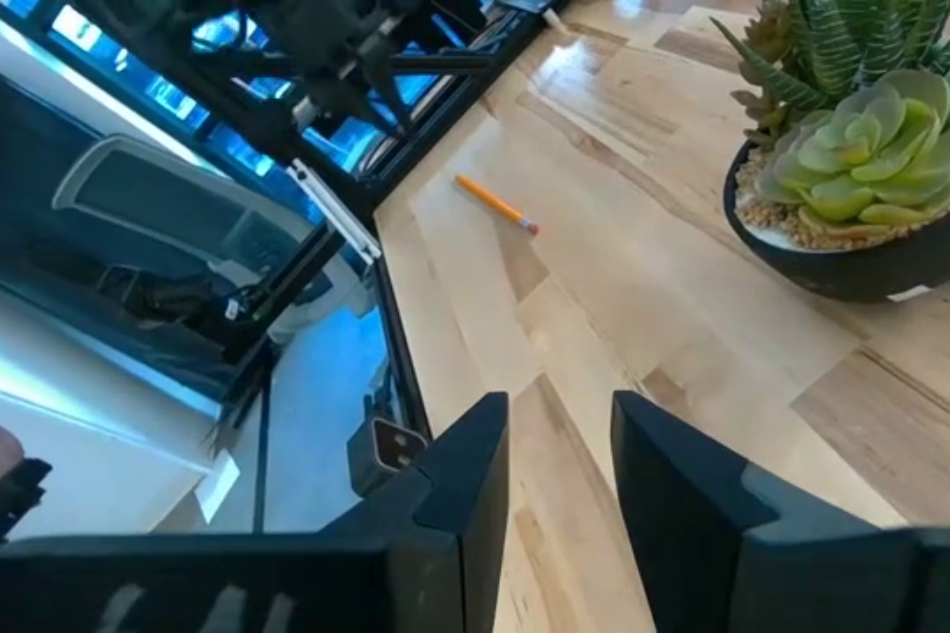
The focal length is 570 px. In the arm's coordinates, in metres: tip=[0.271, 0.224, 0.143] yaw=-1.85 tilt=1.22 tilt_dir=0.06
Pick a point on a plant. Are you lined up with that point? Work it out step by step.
Plant: at (871, 166)
Spot straight below the gripper: (846, 594)
Offset right in the image: about 0.072 m
Offset up in the image: about 0.101 m
Image right, in the arm's axes = (cos(yaw), sin(yaw)) = (cos(-1.85), sin(-1.85)) = (-0.276, -0.961)
Image up, in the arm's axes = (-sin(yaw), cos(yaw)) = (0.961, -0.276)
Move = offset right * image right + offset up * image up = 0.072 * (-0.276, -0.961) + 0.101 * (0.961, -0.276) = (0.077, -0.097) m
New position = tip + move = (0.271, 0.224) + (0.077, -0.097) = (0.348, 0.127) m
Distance to move = sqrt(0.077^2 + (-0.097)^2) = 0.124 m
Lined up (within 0.02 m)? 0.124 >= 0.02, so no
